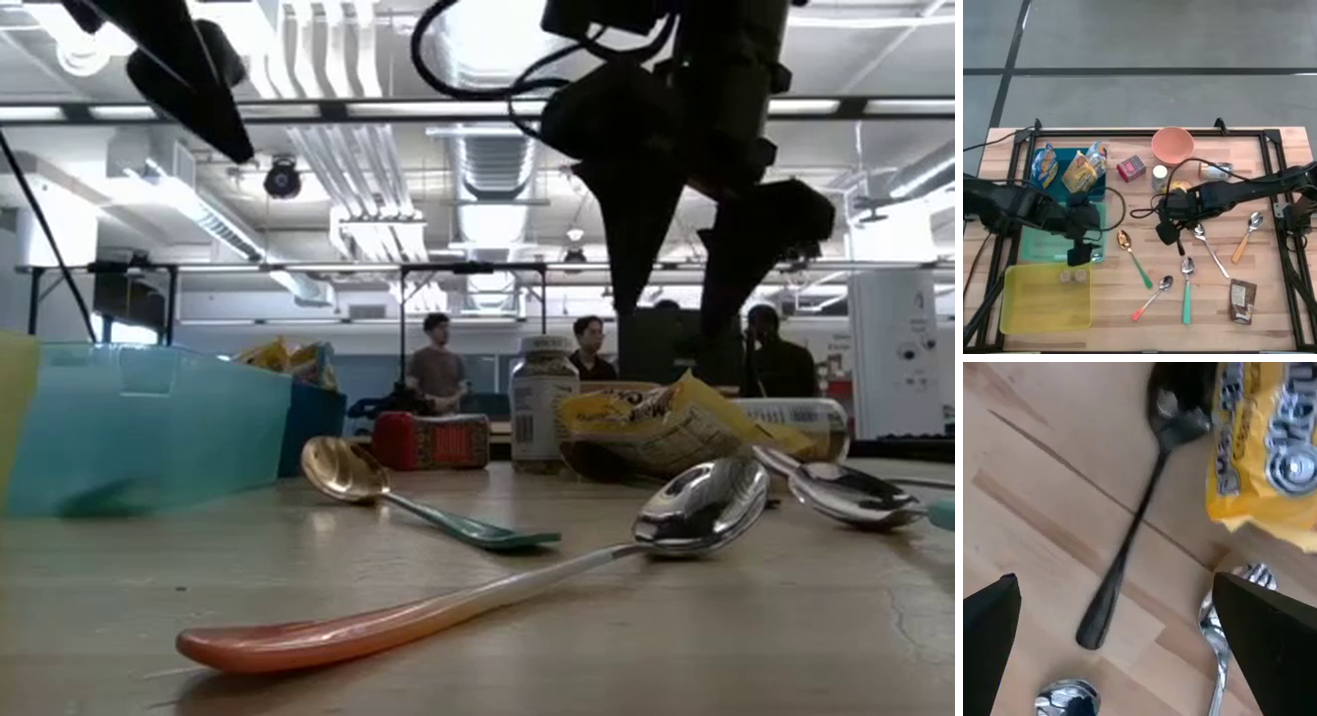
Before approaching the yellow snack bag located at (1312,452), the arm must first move 7.3 cm right and 4.4 cm up.
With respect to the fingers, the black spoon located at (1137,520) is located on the right.
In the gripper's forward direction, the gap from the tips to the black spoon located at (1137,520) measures 9.0 cm.
